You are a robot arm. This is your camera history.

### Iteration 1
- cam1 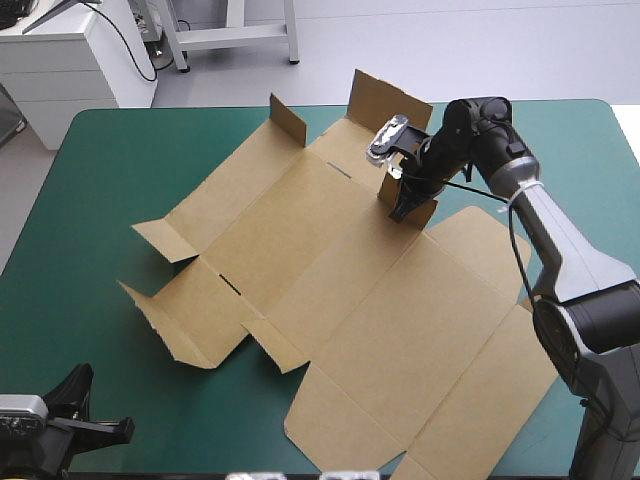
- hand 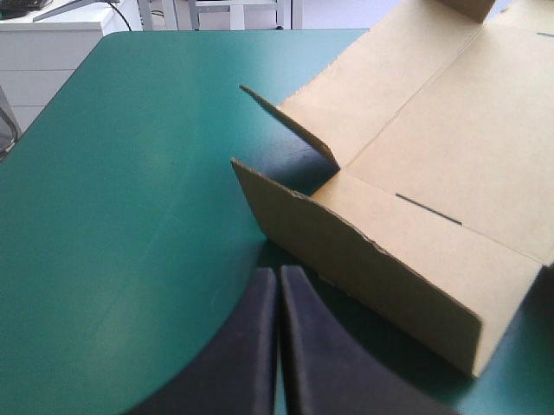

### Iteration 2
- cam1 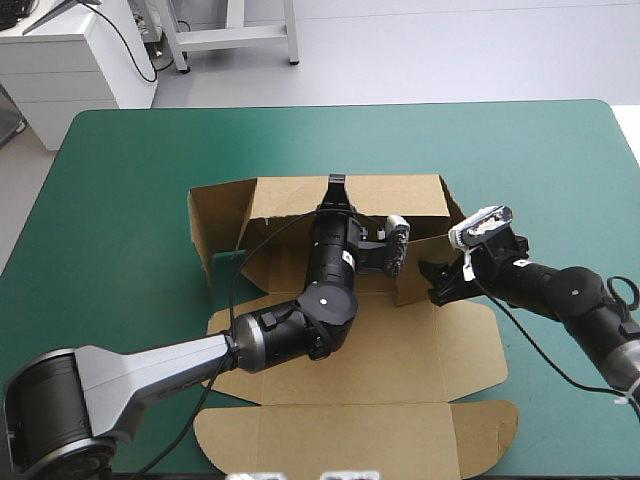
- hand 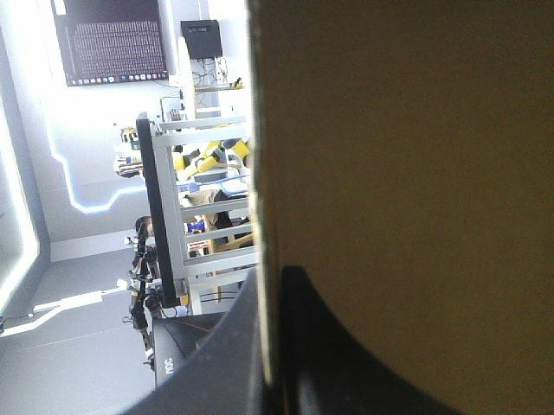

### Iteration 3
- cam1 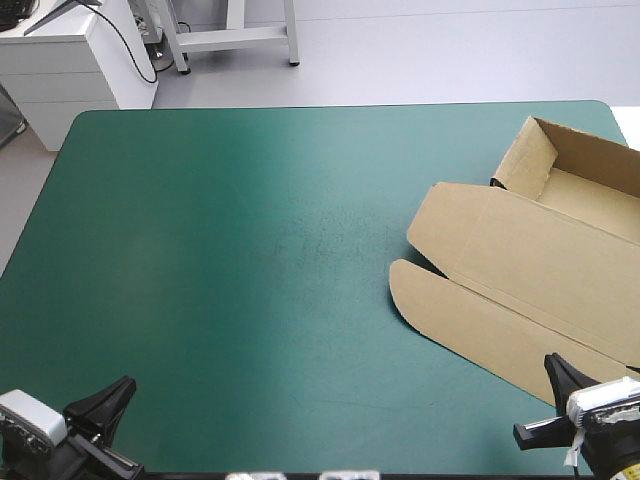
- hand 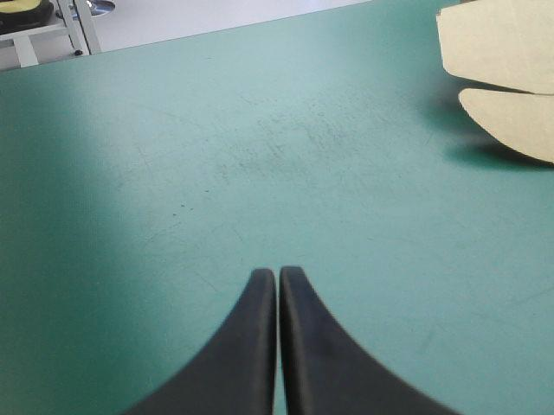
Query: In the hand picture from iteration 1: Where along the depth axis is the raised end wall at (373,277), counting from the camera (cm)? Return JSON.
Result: {"result_cm": 26.9}
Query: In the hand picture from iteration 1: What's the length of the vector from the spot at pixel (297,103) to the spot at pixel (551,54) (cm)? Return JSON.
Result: {"result_cm": 24.0}
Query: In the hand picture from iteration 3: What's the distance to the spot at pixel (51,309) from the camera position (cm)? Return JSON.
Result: {"result_cm": 32.5}
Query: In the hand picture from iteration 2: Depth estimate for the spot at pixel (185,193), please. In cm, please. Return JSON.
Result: {"result_cm": 513.4}
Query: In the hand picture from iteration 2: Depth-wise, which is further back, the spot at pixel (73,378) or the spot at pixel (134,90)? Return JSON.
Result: {"result": "spot at pixel (134,90)"}
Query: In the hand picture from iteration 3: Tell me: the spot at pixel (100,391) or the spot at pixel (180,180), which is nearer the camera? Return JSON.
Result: {"result": "spot at pixel (100,391)"}
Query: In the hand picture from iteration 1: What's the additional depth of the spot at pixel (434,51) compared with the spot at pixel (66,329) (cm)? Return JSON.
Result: {"result_cm": 11.2}
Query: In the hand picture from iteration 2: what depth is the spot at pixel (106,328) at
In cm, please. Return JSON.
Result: {"result_cm": 428.1}
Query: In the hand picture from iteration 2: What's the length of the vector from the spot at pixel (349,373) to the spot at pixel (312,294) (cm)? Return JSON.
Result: {"result_cm": 3.0}
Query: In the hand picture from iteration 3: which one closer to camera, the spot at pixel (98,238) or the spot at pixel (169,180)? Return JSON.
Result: {"result": "spot at pixel (98,238)"}
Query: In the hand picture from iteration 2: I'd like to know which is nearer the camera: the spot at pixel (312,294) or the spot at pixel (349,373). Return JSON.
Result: {"result": "spot at pixel (349,373)"}
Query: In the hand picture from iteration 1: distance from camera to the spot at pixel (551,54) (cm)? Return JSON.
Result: {"result_cm": 39.6}
